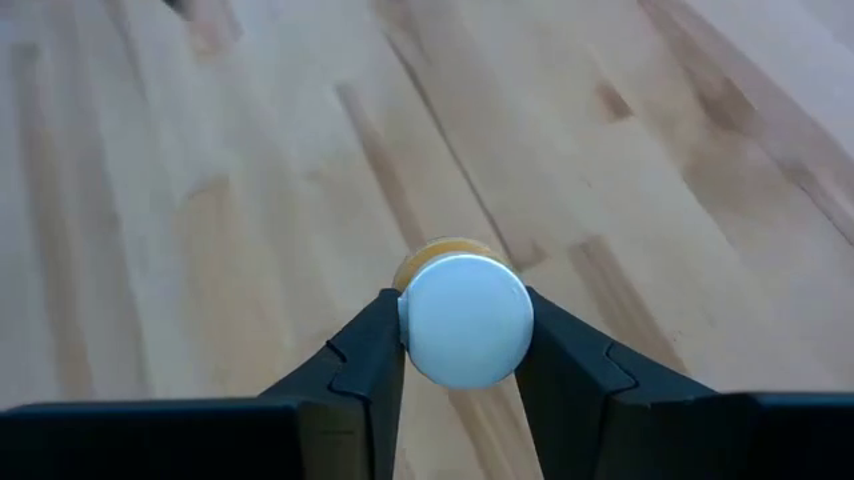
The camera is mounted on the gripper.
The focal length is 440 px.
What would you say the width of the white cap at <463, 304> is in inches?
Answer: 1.0
